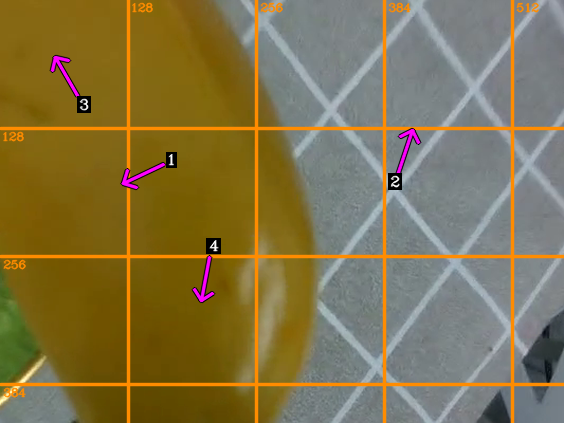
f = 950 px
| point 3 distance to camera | 8.7 centimeters |
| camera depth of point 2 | 33.7 centimeters |
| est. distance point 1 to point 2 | 25.7 centimeters |
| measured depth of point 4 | 9.0 centimeters |
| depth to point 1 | 8.8 centimeters |
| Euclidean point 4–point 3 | 2.6 centimeters |
